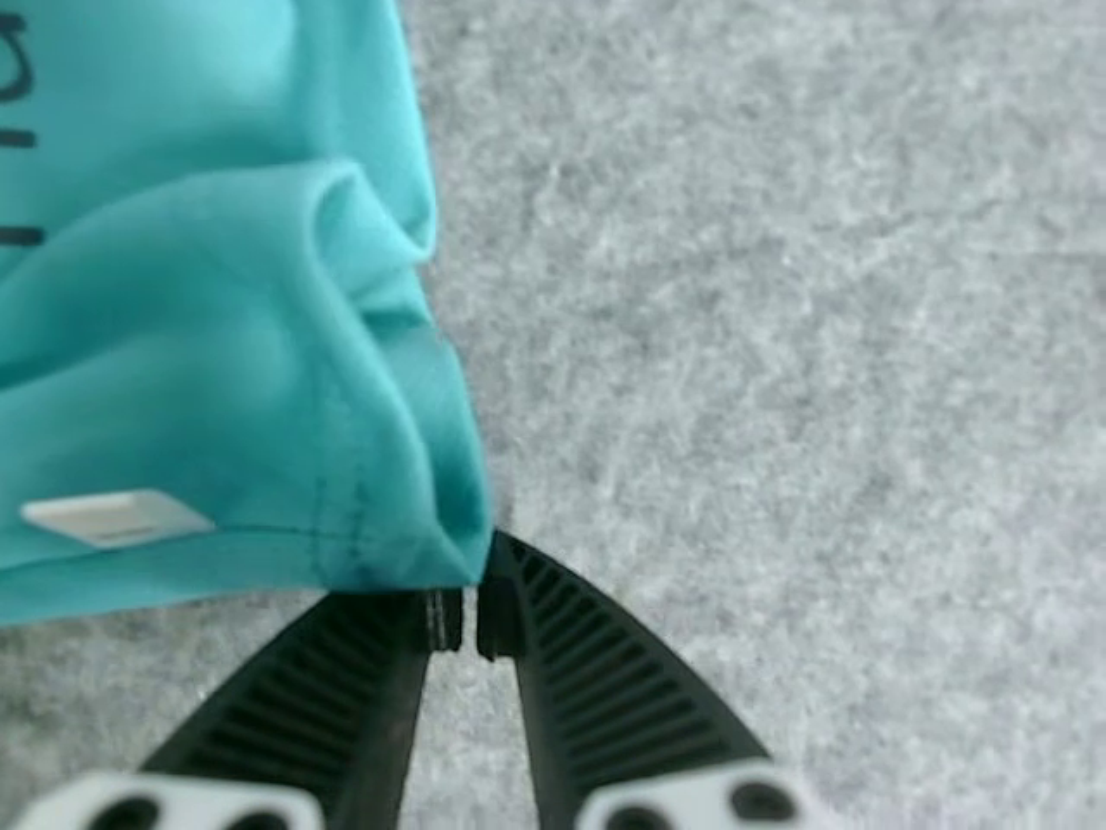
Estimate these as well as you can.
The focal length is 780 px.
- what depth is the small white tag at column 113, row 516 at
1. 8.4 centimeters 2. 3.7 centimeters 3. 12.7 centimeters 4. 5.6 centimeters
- 3
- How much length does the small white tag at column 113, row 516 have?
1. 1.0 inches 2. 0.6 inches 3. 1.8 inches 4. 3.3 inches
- 1
